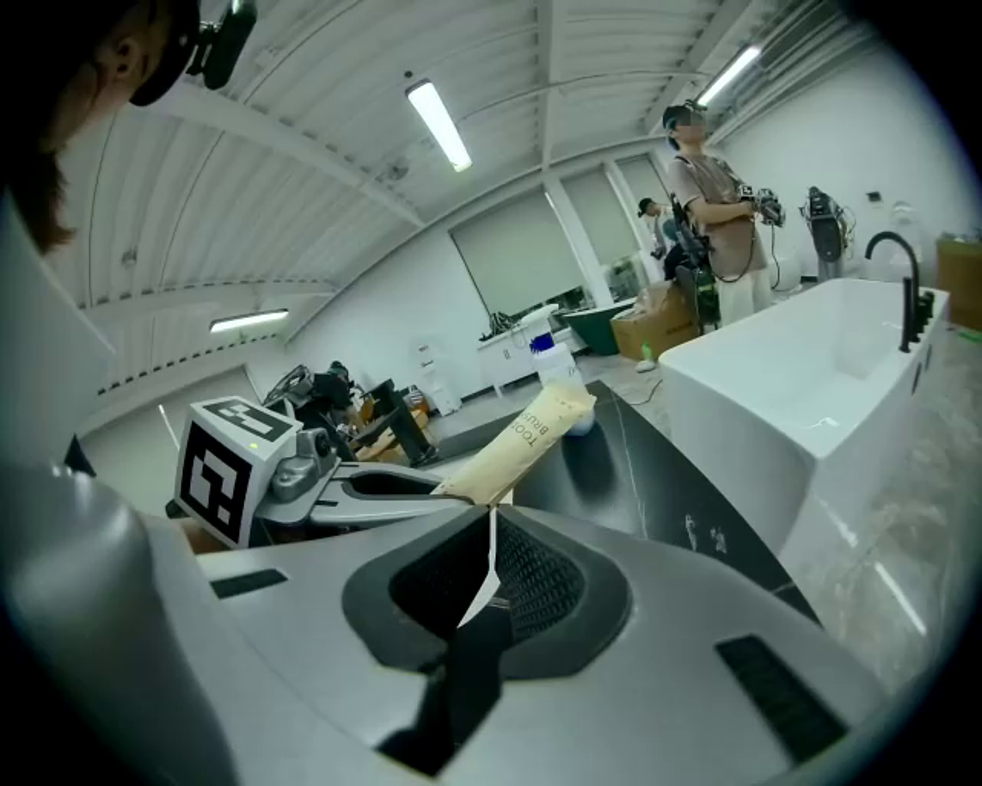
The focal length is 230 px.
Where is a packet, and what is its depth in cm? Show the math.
Location: (522, 436)
Opposite edges: (500, 431), (531, 465)
Size in the image = sqrt((531 - 500)**2 + (465 - 431)**2) = 46 px
Real size ~ 3.4 cm
Distance from the camera = focal length * real size / size in the image = 230 * 3.4 / 46 = 17.0 cm
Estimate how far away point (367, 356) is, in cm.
377.7
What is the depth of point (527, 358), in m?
3.018
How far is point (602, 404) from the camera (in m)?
0.352
